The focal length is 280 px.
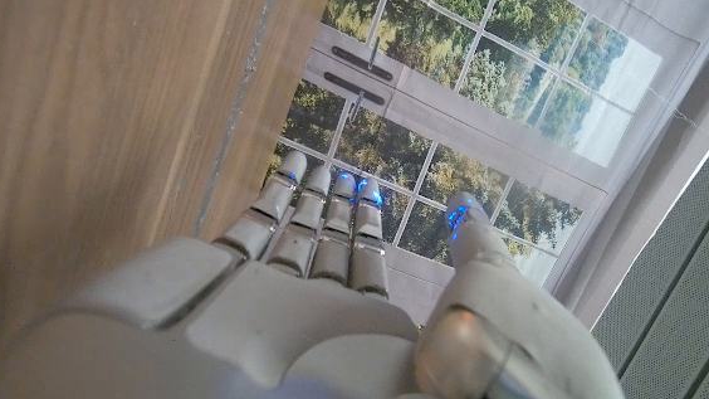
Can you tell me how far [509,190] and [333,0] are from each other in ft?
1.661

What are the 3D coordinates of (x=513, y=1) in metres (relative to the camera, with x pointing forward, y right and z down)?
(0.546, 0.311, -0.354)

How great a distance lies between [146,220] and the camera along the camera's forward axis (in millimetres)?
230

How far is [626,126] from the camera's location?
1.937ft

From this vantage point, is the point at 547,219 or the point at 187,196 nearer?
the point at 187,196

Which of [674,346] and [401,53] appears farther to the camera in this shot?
[674,346]

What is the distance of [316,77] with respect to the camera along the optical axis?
556mm

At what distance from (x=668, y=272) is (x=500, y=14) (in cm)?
121.4

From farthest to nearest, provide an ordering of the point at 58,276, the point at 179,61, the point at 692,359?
1. the point at 692,359
2. the point at 179,61
3. the point at 58,276

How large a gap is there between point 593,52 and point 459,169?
347mm

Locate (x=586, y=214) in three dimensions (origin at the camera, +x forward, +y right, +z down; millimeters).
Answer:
(625, 545, 33)

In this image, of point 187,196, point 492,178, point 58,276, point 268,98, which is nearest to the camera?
point 58,276

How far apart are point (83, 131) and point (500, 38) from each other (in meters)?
0.646

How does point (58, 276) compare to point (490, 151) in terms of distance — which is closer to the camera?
point (58, 276)

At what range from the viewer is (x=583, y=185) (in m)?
0.613

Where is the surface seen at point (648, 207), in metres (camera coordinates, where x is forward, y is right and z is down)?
(0.599, 0.669, 0.016)

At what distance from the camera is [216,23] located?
22.4 cm

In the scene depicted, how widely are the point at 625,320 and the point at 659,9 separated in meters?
1.101

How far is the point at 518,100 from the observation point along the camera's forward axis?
0.577 m

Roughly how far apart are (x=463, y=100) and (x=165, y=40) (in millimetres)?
529

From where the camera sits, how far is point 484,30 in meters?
0.554

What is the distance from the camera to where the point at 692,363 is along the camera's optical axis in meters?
0.893

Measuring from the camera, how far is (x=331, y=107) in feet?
1.861
